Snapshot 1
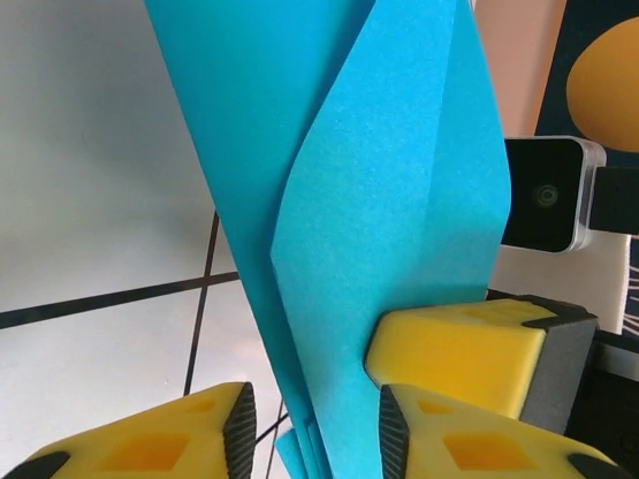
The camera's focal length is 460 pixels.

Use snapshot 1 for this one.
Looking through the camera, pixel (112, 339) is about 0.132 m away.
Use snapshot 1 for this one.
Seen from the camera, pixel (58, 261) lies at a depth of 0.109 m.
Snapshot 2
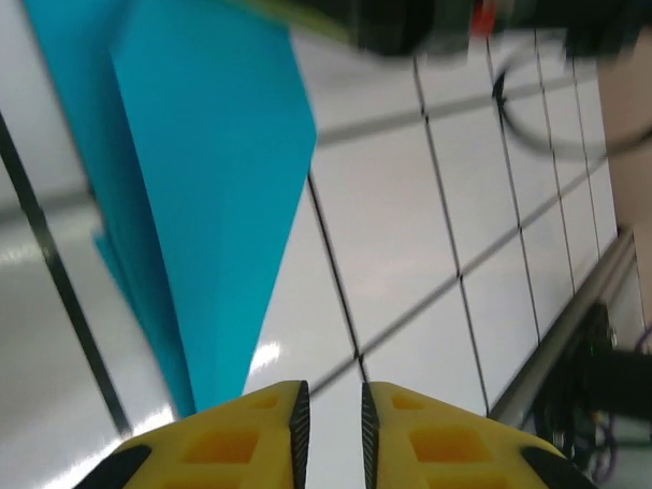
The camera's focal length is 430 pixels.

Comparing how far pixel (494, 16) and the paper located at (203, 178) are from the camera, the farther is the paper located at (203, 178).
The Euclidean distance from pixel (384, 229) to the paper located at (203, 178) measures 0.100 m.
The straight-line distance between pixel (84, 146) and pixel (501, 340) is 0.281 m.
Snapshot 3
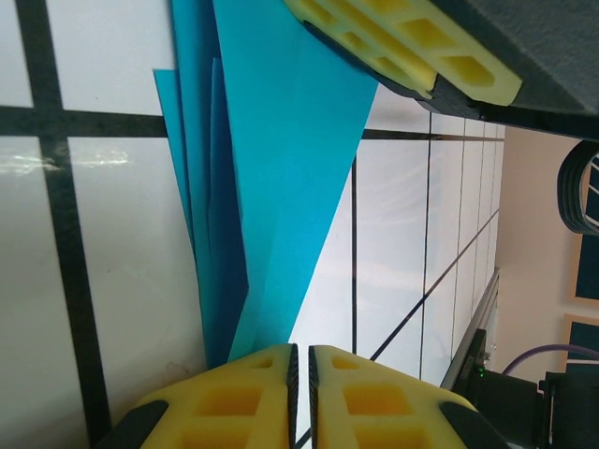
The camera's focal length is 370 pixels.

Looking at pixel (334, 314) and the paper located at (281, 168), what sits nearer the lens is the paper located at (281, 168).
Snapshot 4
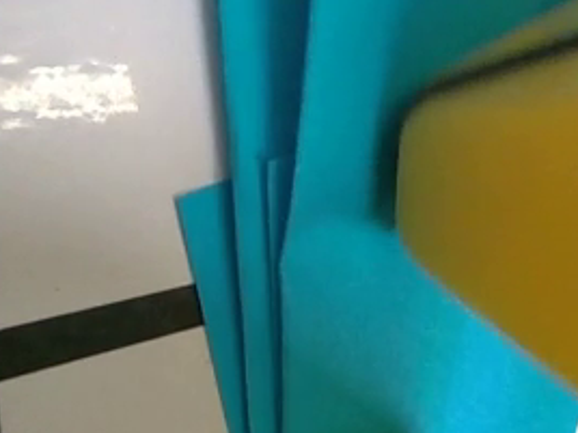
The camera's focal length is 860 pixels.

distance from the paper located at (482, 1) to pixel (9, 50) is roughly 0.051 m
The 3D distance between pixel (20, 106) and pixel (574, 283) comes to 0.044 m.
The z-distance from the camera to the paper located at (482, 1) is 0.091 m.
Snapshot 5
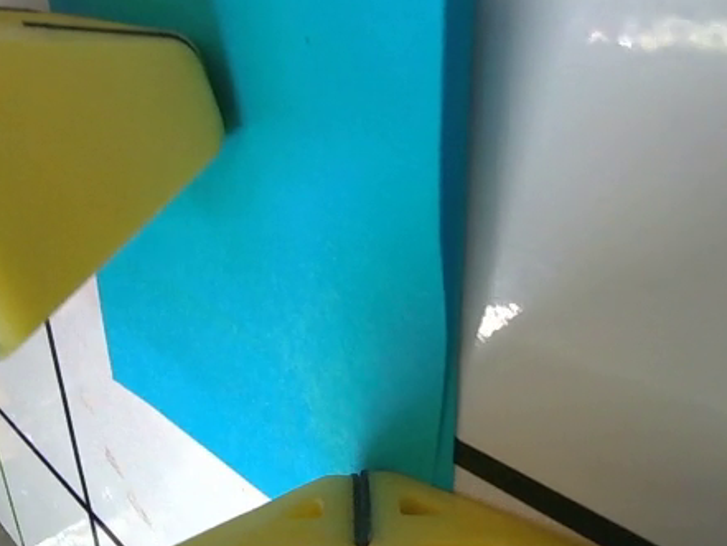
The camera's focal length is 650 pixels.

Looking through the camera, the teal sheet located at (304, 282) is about 0.089 m away.
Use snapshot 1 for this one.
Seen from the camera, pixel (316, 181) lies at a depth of 0.094 m.
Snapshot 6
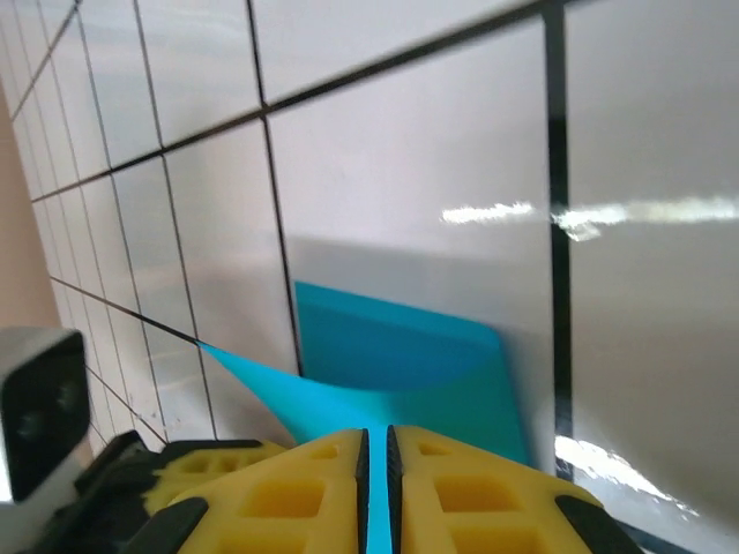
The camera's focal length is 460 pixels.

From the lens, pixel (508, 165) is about 0.092 m away.
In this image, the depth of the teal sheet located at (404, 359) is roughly 0.127 m.
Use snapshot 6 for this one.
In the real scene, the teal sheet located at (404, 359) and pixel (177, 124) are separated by 0.155 m, point to point.
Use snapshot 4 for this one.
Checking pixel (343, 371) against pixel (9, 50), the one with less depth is pixel (9, 50).
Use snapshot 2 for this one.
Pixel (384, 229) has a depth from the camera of 0.216 m.
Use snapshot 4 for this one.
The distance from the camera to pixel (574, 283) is 0.065 m.
